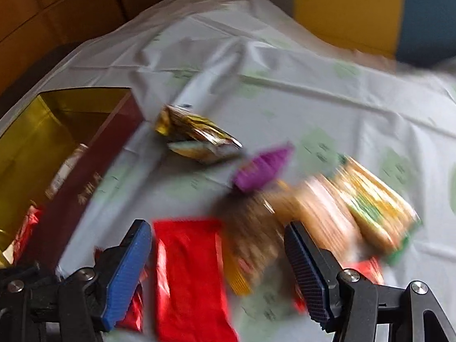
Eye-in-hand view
Which is larger in real life: the long red packet @ 192,303 or the purple packet @ 263,169? long red packet
To head to the long red packet @ 192,303, should the purple packet @ 263,169 move down or up in the image? down
To put the long red packet @ 192,303 where the purple packet @ 263,169 is, should it go right or left in the photo? right
